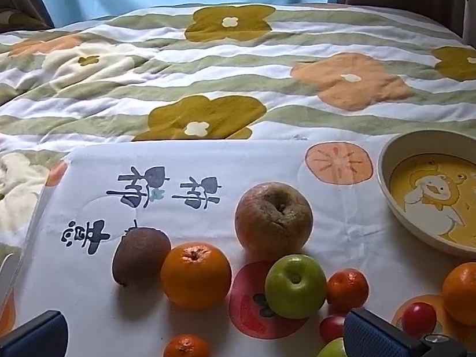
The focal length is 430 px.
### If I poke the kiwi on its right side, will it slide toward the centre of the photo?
no

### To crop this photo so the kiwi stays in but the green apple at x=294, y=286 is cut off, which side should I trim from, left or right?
right

